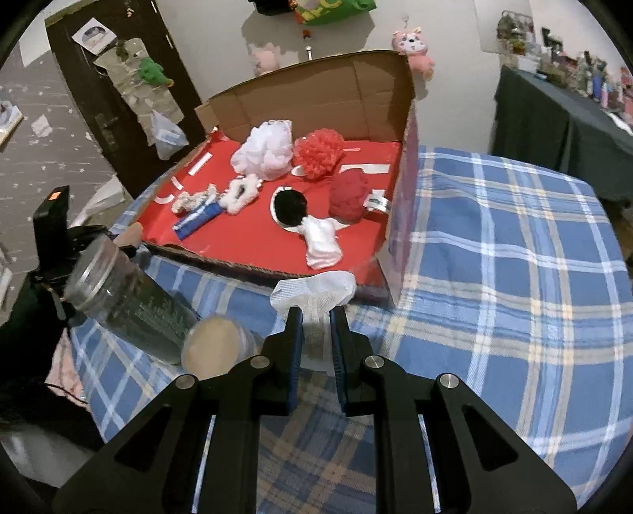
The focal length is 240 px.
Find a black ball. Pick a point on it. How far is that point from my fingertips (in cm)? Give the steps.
Where the fingertips would meet: at (316, 319), depth ≈ 12.9 cm
Black ball: at (291, 204), depth ≈ 24.2 cm
Forward = object depth − fingertip depth = 24.2 − 12.9 = 11.3 cm
Right of the fingertips ≈ -2.4 cm
Down from the fingertips ≈ -8.5 cm
Distance = √(forward² + right² + down²) = √(11.3² + (-2.4)² + (-8.5)²) = 14.3 cm
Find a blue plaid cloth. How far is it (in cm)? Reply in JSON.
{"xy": [517, 300], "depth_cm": 13.5}
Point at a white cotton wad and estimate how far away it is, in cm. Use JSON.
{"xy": [319, 293], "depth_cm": 12.4}
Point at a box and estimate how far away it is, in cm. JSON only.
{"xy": [361, 95], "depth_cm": 27.8}
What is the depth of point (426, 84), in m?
0.857
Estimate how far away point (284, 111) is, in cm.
34.1
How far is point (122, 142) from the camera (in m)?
0.955
